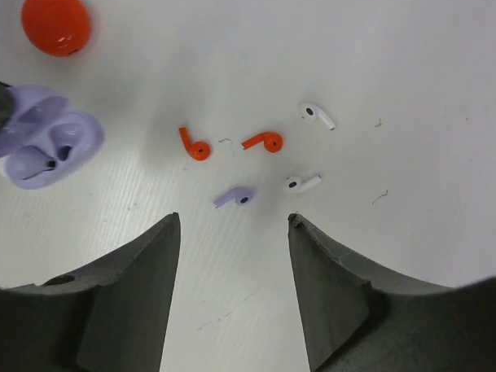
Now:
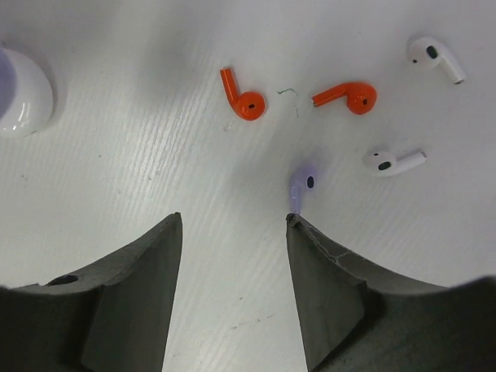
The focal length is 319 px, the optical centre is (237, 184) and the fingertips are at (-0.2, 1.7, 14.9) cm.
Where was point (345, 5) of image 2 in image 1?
[256, 85]
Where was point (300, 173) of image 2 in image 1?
[239, 195]
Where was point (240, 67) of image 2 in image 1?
[192, 126]
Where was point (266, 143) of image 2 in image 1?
[213, 176]
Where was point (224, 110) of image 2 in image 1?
[182, 155]
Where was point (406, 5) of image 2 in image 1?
[293, 84]
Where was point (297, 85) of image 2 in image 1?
[231, 136]
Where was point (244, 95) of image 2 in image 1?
[195, 144]
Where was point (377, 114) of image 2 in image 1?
[285, 152]
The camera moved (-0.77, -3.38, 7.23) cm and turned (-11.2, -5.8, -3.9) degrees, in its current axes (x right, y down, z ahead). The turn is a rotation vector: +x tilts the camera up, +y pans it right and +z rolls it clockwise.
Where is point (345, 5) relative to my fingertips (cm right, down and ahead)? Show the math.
In image 1: (256, 85)
Lens distortion: small
Without the rotation = (256, 85) rotated by (11.2, 5.8, 3.9) degrees = (302, 12)
Parallax in x = 302 - 345 = -43 px
Pixels from centre = 302 - 237 = 65 px
Depth = (focal length * move right - pixels from centre * move ahead) / parallax = (319 * (-0.77) - 65 * 7.23) / (-43) = (-245.63 - 469.95) / (-43) = -715.58 / (-43) = 16.6 cm
Right of the camera = (x - centre x) * depth / focal length = (345 - 237) * 16.6 / 319 = 5.6 cm
Down from the camera = (y - centre y) * depth / focal length = (5 - 184) * 16.6 / 319 = -9.3 cm
From the fingertips = (right, down, depth) - fingertips = (5.6, -9.3, 16.6) - (-0.2, 1.7, 14.9) = (5.8, -11.0, 1.7) cm
Would closing now pinch that exact spot? no
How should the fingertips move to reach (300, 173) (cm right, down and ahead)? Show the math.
In image 1: (239, 195)
Lens distortion: small
Without the rotation = (239, 195) rotated by (11.2, 5.8, 3.9) degrees = (273, 133)
Parallax in y = 133 - 173 = -40 px
Pixels from centre = 133 - 184 = -51 px
Depth = (focal length * move down - pixels from centre * move ahead) / parallax = (319 * (-3.38) - (-51) * 7.23) / (-40) = (-1078.22 - (-368.73)) / (-40) = -709.49 / (-40) = 17.7 cm
Right of the camera = (x - centre x) * depth / focal length = (300 - 237) * 17.7 / 319 = 3.5 cm
Down from the camera = (y - centre y) * depth / focal length = (173 - 184) * 17.7 / 319 = -0.6 cm
From the fingertips = (right, down, depth) - fingertips = (3.5, -0.6, 17.7) - (-0.2, 1.7, 14.9) = (3.7, -2.3, 2.8) cm
Would closing now pinch that exact spot? no
